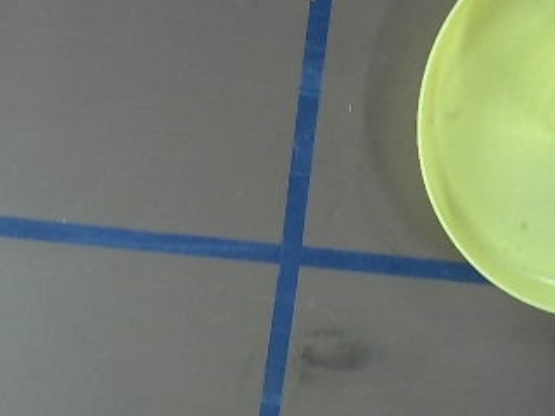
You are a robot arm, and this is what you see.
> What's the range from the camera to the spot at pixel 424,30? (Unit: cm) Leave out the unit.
38.1
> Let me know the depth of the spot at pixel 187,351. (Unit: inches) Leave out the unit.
15.0
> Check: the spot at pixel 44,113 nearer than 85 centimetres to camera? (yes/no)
Yes
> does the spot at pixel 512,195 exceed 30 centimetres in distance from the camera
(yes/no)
Yes
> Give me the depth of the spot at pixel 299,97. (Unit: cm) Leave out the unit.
37.7
